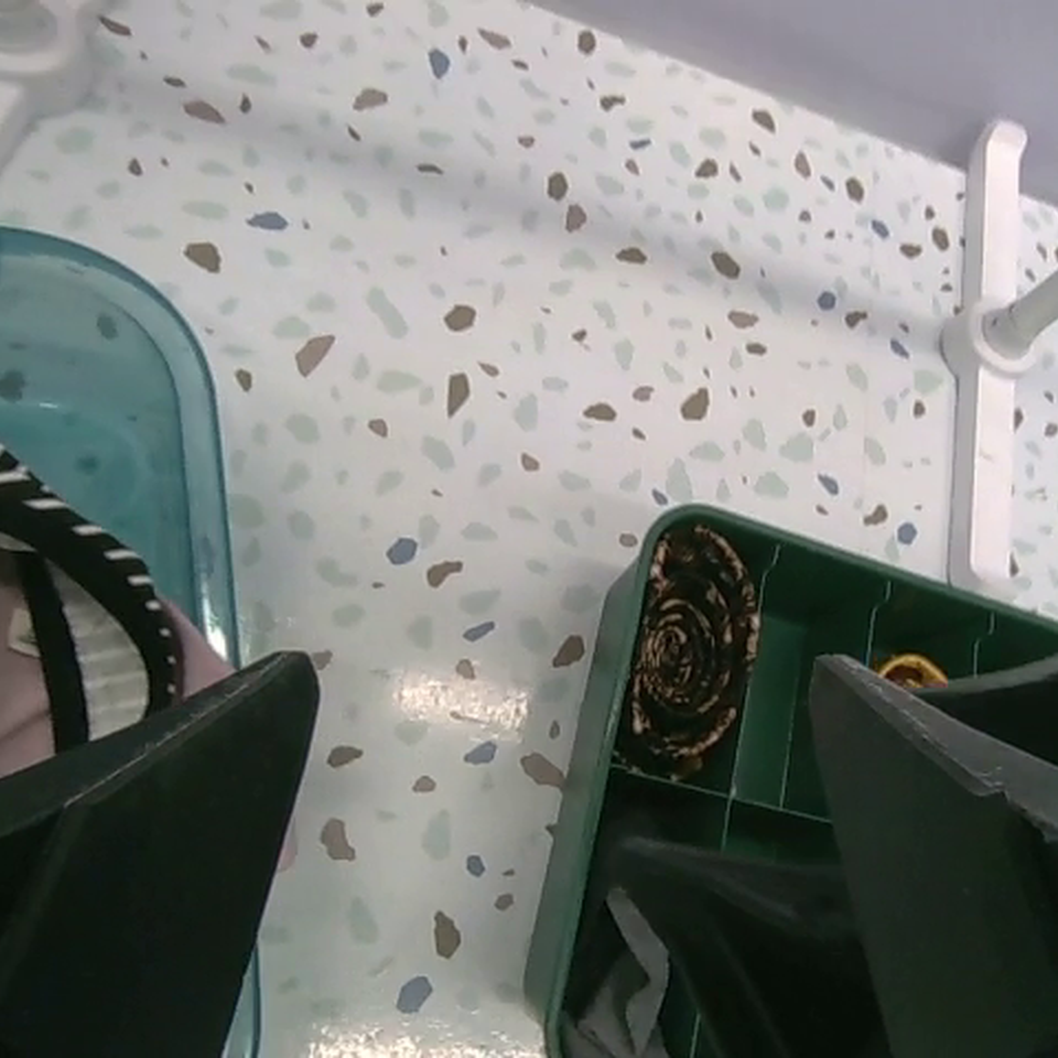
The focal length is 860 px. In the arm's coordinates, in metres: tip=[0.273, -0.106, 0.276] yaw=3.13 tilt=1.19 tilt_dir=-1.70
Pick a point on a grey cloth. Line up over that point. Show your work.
Grey cloth: pixel (618, 1026)
Spot straight below the gripper: (413, 775)
Error right in the picture ≈ 0.076 m
Error up in the picture ≈ -0.094 m
Picture right, in the arm's axes = (cos(yaw), sin(yaw)) = (cos(3.13), sin(3.13)) = (-1.000, 0.012)
Picture up, in the arm's axes = (-sin(yaw), cos(yaw)) = (-0.012, -1.000)
Move = error right × picture right + error up × picture up = 0.076 × (-1.000, 0.012) + (-0.094) × (-0.012, -1.000) = (-0.075, 0.095) m
Goal = tip + move = (0.273, -0.106) + (-0.075, 0.095) = (0.198, -0.011) m
Distance to move = √((-0.075)² + 0.095²) = 0.121 m
Already lined up (within 0.02 m)? 0.121 ≥ 0.02, so no
